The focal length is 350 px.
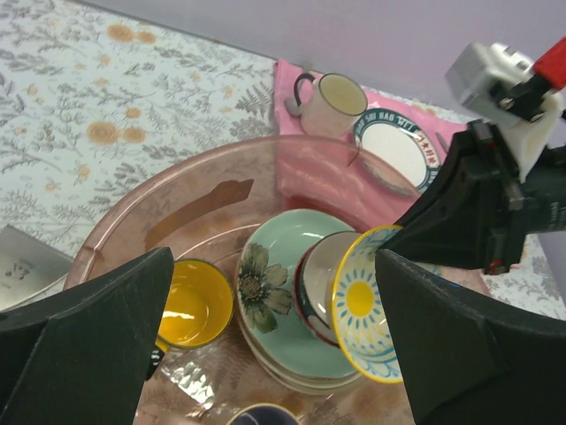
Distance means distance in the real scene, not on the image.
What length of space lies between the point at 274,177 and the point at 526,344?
15.04 inches

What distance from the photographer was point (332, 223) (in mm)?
452

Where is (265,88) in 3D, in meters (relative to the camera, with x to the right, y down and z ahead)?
(-0.019, -0.229, 0.626)

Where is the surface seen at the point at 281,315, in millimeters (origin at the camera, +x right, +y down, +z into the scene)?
(6, 111, 386)

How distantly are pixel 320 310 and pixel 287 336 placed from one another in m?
0.077

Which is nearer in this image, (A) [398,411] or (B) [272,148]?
(B) [272,148]

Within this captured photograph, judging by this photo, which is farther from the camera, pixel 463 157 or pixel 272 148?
pixel 272 148

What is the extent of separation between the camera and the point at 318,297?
0.326 metres

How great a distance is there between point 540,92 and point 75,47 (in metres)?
0.588

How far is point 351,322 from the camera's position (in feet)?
0.996

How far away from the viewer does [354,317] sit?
30.6 centimetres

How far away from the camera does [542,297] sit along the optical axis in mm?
660

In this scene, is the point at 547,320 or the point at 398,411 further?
the point at 398,411

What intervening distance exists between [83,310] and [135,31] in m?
0.620

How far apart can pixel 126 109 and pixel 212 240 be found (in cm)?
23.4

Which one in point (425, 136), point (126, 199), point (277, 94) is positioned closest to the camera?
point (126, 199)

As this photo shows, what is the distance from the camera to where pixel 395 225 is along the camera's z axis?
0.287 m

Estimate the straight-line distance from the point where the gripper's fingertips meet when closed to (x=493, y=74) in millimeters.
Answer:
149

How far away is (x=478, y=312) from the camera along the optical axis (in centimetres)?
8.1

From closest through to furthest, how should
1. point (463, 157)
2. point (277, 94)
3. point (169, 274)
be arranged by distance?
point (169, 274), point (463, 157), point (277, 94)

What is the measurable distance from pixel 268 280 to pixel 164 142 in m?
0.260

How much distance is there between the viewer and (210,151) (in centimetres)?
33.3

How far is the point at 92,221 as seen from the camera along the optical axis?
421 mm

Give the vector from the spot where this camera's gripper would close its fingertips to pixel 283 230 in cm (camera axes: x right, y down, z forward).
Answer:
(1.0, 0.0, 27.5)

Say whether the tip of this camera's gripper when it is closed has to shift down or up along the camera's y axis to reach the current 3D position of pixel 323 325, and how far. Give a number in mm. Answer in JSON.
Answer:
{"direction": "down", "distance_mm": 81}

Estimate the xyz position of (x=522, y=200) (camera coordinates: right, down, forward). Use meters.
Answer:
(0.148, -0.009, 0.206)

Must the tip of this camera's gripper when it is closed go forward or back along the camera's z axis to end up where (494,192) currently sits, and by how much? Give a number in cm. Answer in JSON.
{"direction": "forward", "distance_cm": 7.0}
